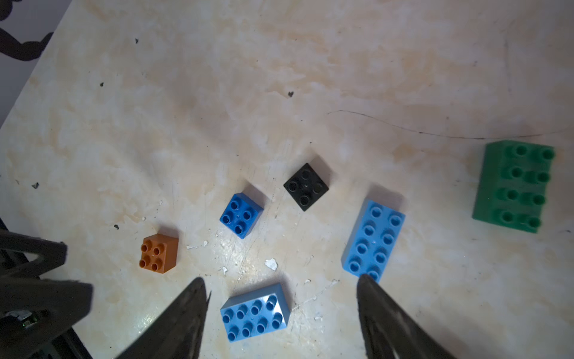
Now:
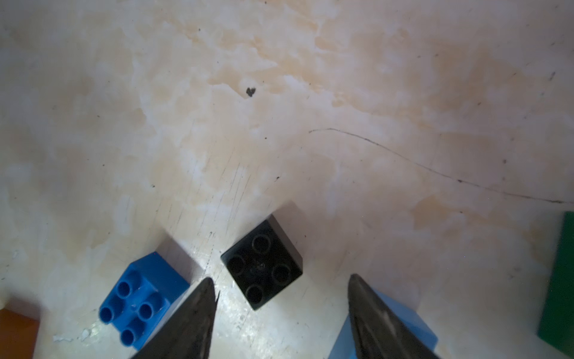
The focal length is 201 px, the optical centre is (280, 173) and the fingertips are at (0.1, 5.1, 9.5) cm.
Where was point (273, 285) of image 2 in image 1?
[314, 195]
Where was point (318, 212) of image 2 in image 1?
[335, 160]
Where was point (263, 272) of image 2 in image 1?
[308, 189]
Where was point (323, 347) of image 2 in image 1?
[344, 236]
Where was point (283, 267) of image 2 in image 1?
[318, 185]
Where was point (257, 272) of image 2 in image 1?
[305, 189]
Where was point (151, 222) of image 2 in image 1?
[238, 176]
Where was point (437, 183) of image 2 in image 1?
[406, 135]
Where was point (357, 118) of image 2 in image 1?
[356, 102]
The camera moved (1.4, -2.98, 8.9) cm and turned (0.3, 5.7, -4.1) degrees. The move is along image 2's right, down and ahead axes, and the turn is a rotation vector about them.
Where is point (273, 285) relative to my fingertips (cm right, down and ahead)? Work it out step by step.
Same point in image 1: (314, 195)
Lens distortion: small
With the camera's turn undone = (314, 195) rotated by (-0.3, -5.7, 4.1) degrees = (292, 197)
Disparity in y = 197 - 285 = -88 px
Pixels from centre = 197 - 173 = 24 px
Depth = (focal length × move down - pixels from centre × move ahead) / disparity = (201 × (-2.98) - 24 × 8.9) / (-88) = (-598.98 - 213.6) / (-88) = -812.58 / (-88) = 9.2 cm
Right of the camera ≈ -0.3 cm
Down from the camera ≈ 4.8 cm
Offset = (right, down, depth) - fingertips = (-0.3, 4.8, 9.2) - (0.1, 5.1, 9.5) = (-0.4, -0.3, -0.3) cm
Between the fingers? yes
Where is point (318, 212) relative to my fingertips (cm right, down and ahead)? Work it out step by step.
Same point in image 1: (335, 160)
Lens distortion: small
With the camera's turn undone = (335, 160) rotated by (-0.3, -5.7, 4.1) degrees = (315, 165)
Disparity in y = 165 - 212 = -47 px
Pixels from centre = 165 - 173 = -8 px
Depth = (focal length × move down - pixels from centre × move ahead) / disparity = (201 × (-2.98) - (-8) × 8.9) / (-47) = (-598.98 - (-71.2)) / (-47) = -527.78 / (-47) = 11.2 cm
Right of the camera ≈ 2.1 cm
Down from the camera ≈ 2.0 cm
Offset = (right, down, depth) - fingertips = (2.1, 2.0, 11.2) - (0.1, 5.1, 9.5) = (2.0, -3.1, 1.7) cm
Between the fingers? no
